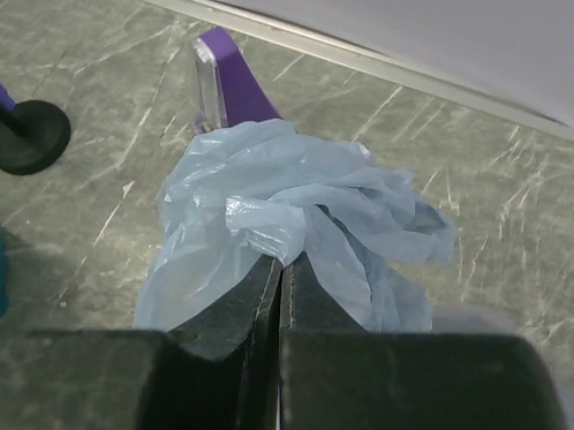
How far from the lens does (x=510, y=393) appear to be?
0.03 meters

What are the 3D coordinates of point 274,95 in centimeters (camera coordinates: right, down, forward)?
(-1.7, -16.9, 63.4)

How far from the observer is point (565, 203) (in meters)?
0.54

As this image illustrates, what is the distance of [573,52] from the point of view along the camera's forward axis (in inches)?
19.10

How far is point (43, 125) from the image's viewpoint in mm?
639

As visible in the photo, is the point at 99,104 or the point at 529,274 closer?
the point at 529,274

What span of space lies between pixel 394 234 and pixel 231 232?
6.4 centimetres

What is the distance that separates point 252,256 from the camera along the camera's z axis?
13.6cm

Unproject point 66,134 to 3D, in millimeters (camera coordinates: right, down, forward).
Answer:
(-311, -114, 642)

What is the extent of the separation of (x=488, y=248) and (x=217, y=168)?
0.46m

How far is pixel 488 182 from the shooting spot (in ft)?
1.83

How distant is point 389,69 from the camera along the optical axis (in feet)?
2.07

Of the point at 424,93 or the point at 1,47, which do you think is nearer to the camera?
the point at 424,93

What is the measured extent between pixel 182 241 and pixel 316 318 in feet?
0.24

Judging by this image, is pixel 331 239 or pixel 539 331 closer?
pixel 331 239

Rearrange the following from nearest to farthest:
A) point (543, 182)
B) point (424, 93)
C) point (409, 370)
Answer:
1. point (409, 370)
2. point (543, 182)
3. point (424, 93)

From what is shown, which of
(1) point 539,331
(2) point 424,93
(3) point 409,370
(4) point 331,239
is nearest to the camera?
(3) point 409,370

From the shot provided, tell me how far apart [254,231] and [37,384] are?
0.329ft

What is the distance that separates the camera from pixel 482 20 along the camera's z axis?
0.51 m

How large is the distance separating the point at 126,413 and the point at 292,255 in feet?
0.32

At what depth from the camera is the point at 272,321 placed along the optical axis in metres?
0.09

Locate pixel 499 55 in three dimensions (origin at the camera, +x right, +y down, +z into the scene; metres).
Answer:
(0.265, -0.198, 0.546)

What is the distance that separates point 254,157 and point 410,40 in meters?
0.53
